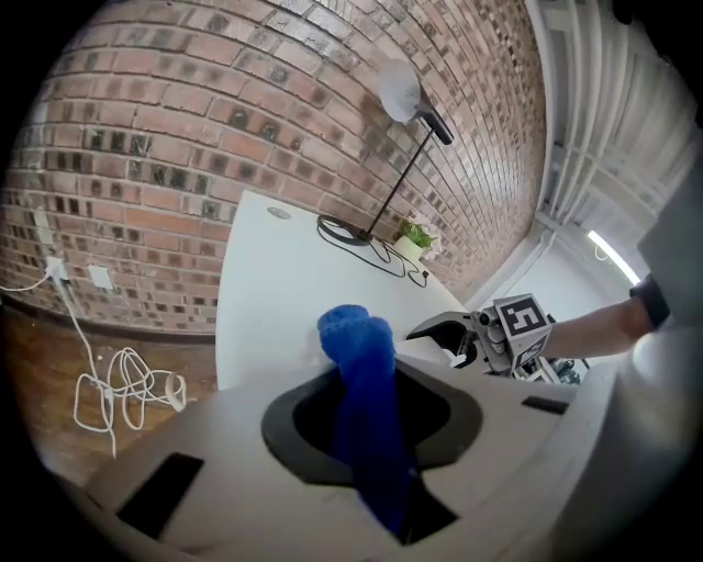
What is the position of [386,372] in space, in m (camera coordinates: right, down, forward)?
(0.012, 0.053, 0.080)

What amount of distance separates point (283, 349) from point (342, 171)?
0.485 metres

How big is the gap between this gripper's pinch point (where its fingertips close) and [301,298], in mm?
131

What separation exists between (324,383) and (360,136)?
54.8cm

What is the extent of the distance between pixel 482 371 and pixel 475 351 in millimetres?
31

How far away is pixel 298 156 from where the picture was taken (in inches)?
14.11

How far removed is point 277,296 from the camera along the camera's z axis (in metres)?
0.181

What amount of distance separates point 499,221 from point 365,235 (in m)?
1.508

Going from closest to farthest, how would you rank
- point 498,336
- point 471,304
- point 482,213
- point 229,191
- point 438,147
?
point 498,336 → point 229,191 → point 438,147 → point 482,213 → point 471,304

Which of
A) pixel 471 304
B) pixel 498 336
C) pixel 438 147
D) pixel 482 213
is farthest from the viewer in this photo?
pixel 471 304

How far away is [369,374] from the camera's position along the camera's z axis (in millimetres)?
80

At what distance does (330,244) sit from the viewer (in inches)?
15.06

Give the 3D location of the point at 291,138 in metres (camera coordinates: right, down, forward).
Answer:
(-0.180, -0.336, 0.320)

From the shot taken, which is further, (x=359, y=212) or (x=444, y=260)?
(x=444, y=260)

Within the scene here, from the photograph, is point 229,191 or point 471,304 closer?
point 229,191

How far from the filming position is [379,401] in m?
0.077

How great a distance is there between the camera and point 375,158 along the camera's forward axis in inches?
17.91

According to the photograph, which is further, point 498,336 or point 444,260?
point 444,260

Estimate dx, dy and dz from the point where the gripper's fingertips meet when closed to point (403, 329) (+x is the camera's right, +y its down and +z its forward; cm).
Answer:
(6.1, 4.5, 17.1)

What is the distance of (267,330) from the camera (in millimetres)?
142

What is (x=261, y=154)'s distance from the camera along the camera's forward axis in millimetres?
311

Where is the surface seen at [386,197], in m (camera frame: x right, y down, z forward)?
(0.080, -0.289, 0.578)

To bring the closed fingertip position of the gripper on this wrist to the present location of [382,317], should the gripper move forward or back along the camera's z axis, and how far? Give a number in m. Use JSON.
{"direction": "forward", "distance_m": 0.164}

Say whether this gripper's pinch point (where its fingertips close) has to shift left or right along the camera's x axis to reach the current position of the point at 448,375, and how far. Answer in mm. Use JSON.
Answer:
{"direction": "right", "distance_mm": 30}

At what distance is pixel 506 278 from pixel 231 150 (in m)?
3.999

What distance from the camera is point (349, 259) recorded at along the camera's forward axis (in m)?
0.379

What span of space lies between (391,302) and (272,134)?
1.572ft
